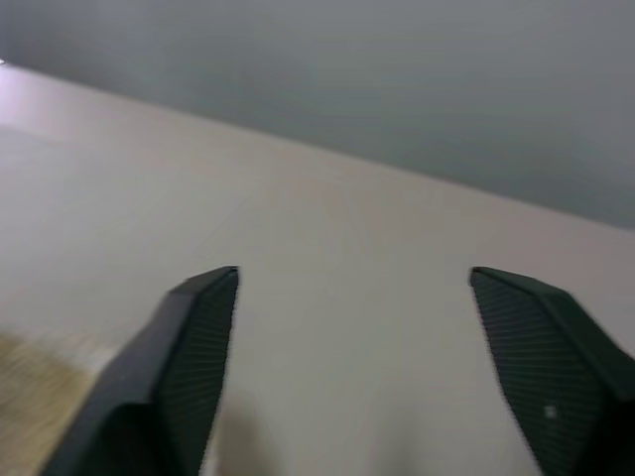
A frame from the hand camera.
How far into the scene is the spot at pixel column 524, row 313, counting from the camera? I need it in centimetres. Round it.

8 cm.

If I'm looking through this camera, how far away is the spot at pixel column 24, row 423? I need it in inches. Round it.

7 in.

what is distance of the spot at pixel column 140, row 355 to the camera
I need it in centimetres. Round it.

6 cm.

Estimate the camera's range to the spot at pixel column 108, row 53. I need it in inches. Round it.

34 in.

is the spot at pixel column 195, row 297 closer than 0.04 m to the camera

Nope.

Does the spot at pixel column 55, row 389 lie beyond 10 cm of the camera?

Yep.

